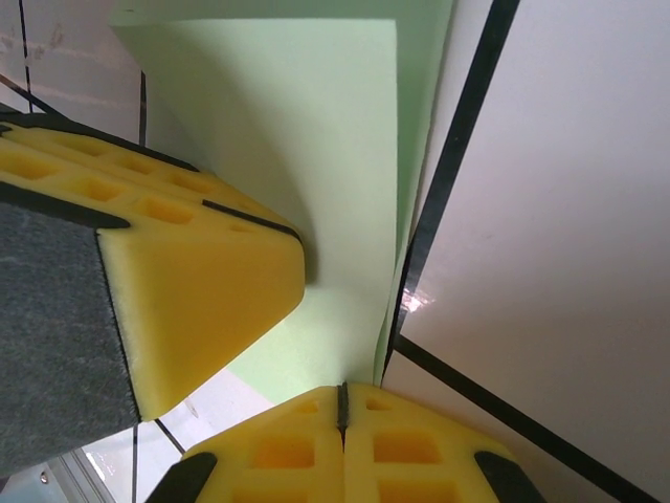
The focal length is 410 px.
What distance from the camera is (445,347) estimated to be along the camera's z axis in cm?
7.7

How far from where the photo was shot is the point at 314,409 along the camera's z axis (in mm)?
80

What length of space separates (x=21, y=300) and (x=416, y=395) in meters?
0.070

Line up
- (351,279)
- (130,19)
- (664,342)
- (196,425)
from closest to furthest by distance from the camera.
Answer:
(664,342) → (351,279) → (130,19) → (196,425)

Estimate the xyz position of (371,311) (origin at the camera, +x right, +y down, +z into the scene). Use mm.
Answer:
(8, 11, 85)

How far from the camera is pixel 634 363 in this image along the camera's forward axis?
0.058 m

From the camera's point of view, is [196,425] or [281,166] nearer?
[281,166]

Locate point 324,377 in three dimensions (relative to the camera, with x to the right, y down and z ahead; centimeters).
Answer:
(-0.3, 2.9, 9.9)

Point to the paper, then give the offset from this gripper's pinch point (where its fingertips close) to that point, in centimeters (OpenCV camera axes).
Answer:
(314, 136), offset (-0.6, -5.8, -1.1)

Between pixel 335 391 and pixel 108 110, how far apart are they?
0.123 metres

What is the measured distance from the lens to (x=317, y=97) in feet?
0.261

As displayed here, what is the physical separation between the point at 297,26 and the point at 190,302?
0.056 meters

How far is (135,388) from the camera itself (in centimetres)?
6.9

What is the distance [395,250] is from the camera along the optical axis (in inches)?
3.10

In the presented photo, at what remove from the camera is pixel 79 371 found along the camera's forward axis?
6.6 cm

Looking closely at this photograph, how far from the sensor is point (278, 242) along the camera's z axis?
0.082m

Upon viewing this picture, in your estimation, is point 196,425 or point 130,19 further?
point 196,425

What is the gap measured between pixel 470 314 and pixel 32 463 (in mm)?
81
